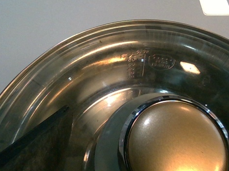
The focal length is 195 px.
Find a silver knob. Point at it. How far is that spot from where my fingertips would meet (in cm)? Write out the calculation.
Where the fingertips would meet: at (150, 113), depth ≈ 10.2 cm
Silver knob: at (177, 145), depth ≈ 7.5 cm
Ahead = object depth - fingertip depth = 7.5 - 10.2 = -2.7 cm
Right of the fingertips ≈ 0.8 cm
Down from the fingertips ≈ 0.7 cm
Total distance = sqrt(ahead^2 + right^2 + down^2) = sqrt((-2.7)^2 + 0.8^2 + 0.7^2) = 2.9 cm
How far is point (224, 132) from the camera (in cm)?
8.2
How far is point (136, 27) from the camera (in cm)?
17.3
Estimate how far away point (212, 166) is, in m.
0.07
